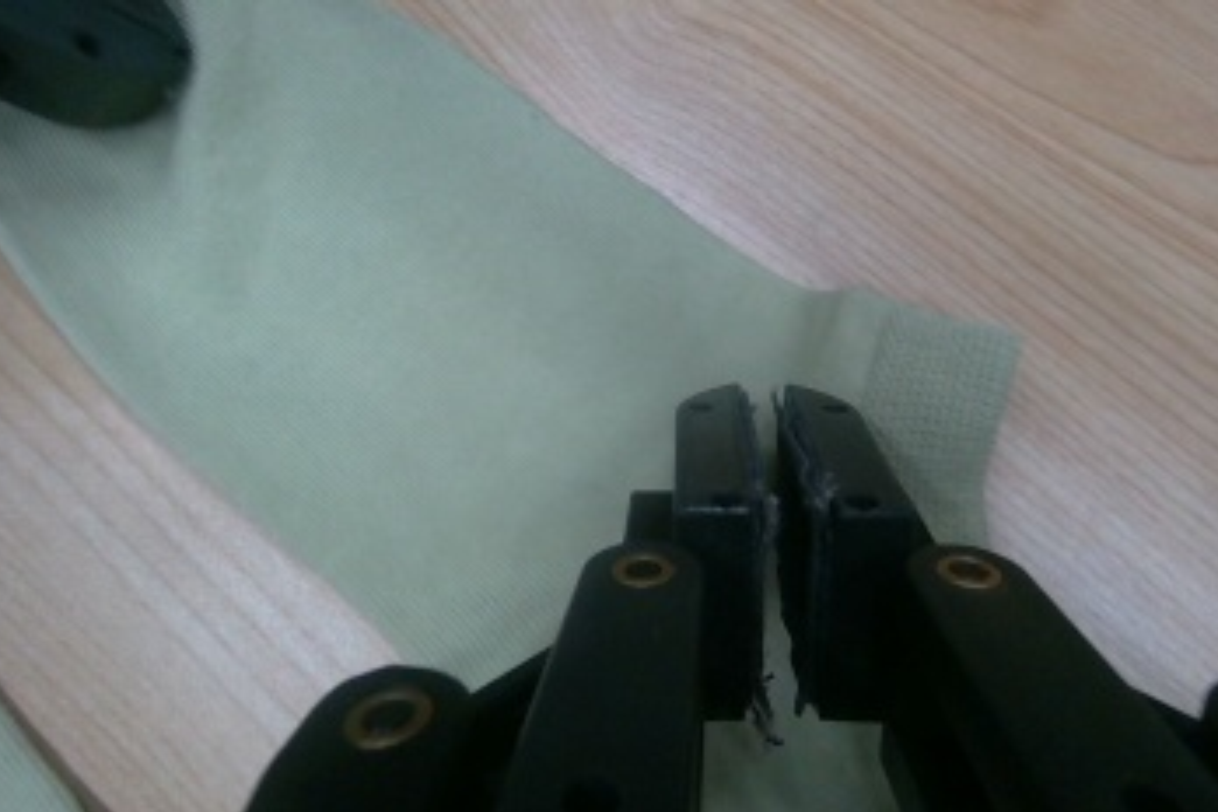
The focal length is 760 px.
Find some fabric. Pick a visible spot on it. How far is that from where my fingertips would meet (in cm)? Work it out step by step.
Where the fingertips would meet: pixel (744, 478), depth ≈ 11.2 cm
Fabric: pixel (411, 320), depth ≈ 11.4 cm
Forward = object depth - fingertip depth = 11.4 - 11.2 = 0.2 cm
Right of the fingertips ≈ -5.0 cm
Down from the fingertips ≈ -2.4 cm
Total distance = √(forward² + right² + down²) = √(0.2² + (-5.0)² + (-2.4)²) = 5.5 cm
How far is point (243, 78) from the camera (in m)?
0.12
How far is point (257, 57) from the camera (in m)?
0.12
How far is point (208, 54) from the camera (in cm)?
12.5
